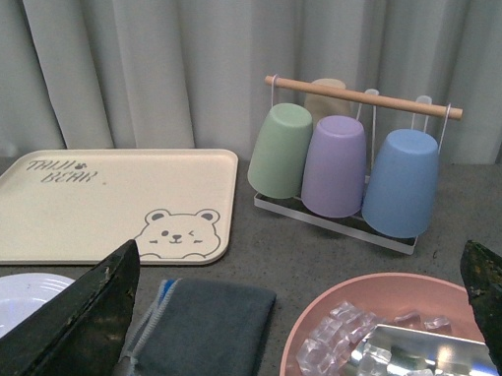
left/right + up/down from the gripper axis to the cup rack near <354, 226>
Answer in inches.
4.4 right; 10.1 down

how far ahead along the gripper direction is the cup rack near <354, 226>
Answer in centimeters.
32.1

